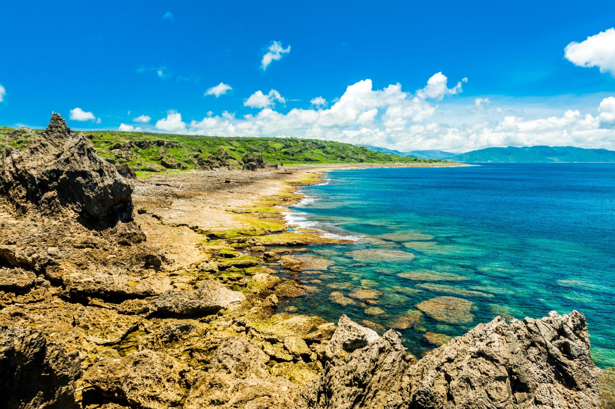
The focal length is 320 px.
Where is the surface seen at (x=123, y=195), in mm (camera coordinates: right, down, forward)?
(-15494, -796, 26641)

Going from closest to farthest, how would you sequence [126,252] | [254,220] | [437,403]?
[437,403], [126,252], [254,220]

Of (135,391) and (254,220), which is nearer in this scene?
(135,391)

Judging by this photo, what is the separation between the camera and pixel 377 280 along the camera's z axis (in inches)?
1254

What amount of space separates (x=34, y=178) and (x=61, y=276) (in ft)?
27.7

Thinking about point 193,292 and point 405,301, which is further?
point 405,301

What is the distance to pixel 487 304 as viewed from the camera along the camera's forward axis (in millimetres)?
27625

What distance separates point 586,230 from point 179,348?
238ft

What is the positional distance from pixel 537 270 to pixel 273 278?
101ft

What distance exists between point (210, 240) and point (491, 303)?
32276mm

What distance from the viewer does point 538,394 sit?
10273mm

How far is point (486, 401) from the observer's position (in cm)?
961

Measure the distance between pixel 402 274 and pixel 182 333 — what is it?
24.3 meters

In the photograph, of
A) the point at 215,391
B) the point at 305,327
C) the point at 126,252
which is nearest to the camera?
the point at 215,391

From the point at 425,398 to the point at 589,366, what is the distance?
679 cm

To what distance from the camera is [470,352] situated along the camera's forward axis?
432 inches

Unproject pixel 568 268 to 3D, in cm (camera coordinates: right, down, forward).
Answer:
(3124, 768, 3784)

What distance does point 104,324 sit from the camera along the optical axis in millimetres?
16859

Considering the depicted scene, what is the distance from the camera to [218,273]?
29.5 m

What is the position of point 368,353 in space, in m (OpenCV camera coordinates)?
(2.27, 5.50, 11.70)

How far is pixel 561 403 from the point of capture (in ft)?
34.0

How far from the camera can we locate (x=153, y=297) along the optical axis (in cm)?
2086

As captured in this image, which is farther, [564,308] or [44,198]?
[564,308]
